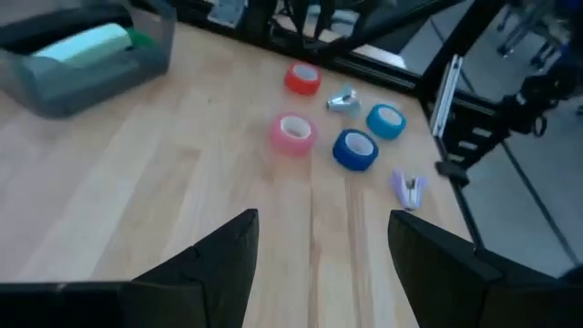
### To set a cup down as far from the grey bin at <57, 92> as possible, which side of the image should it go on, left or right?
Right

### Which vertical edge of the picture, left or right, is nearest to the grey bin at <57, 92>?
Left

